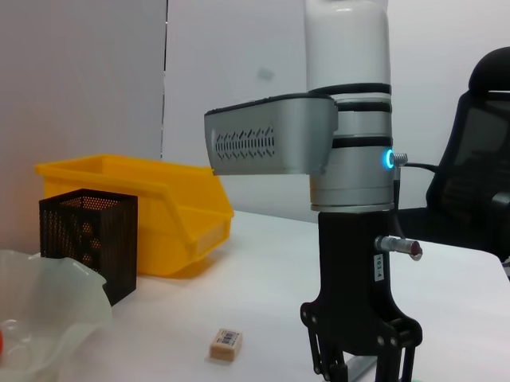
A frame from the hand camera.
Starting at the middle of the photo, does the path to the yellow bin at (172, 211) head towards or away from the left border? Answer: towards
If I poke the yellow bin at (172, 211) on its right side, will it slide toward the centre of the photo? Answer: no
